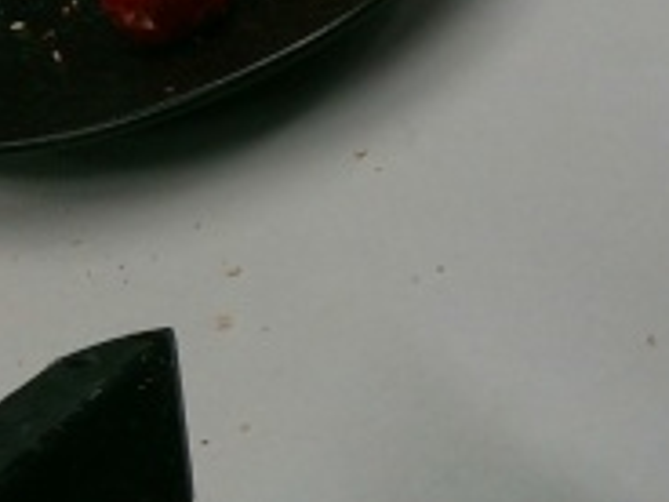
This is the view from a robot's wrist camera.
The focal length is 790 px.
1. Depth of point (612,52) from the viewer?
about 181 mm
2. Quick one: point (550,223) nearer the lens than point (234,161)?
yes
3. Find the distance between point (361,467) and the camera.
about 133 mm
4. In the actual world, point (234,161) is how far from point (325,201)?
about 30 mm
